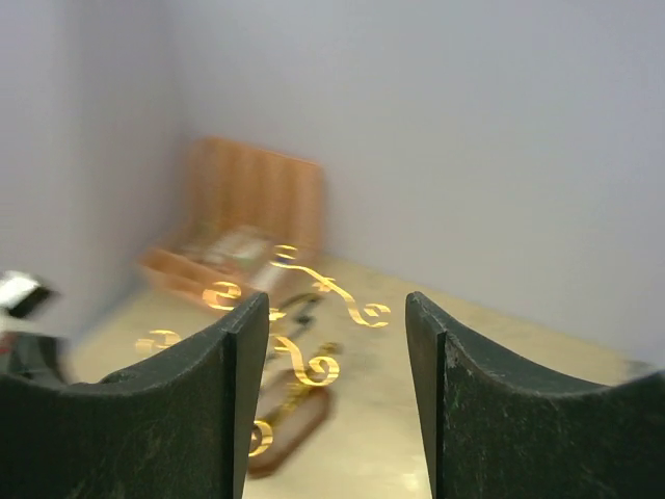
### Find the real distance, not the image one, between the point at 362,222 and the point at 376,96. Tell me briefly.
Around 31.8 centimetres, point to point.

### I'm wondering how far the point at 638,44 is from the point at 634,191. Tell me briefly.
Around 24.5 centimetres.

### How do the point at 339,64 and the point at 362,222 compare, which is closer to the camera? Tell me briefly.
The point at 339,64 is nearer.

### closer one? the point at 638,44 / the point at 376,96
Tell me briefly.
Going with the point at 638,44.

### Is the distance from the camera to the point at 357,308 smaller than the distance from the camera to the point at 634,191?
no

### Please tell me the depth of the point at 205,389 as seen from the camera. Tell me briefly.
Roughly 8.0 centimetres from the viewpoint.

